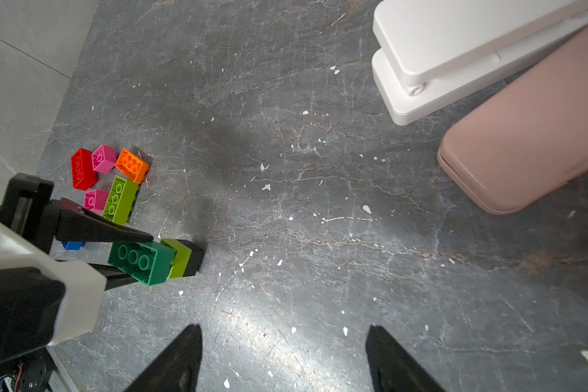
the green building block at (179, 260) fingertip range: 20.1 centimeters
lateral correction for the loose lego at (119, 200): Left
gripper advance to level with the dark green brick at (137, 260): 11.2 centimeters
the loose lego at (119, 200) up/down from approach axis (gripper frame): 5.8 centimeters down
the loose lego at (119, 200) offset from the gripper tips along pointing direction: 24.0 centimeters
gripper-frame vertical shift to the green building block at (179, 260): 7.7 centimeters down
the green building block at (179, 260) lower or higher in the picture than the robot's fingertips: Higher
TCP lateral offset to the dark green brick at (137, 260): 14.7 centimeters to the left
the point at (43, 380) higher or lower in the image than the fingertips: Lower
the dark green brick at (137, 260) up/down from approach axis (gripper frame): 5.6 centimeters down
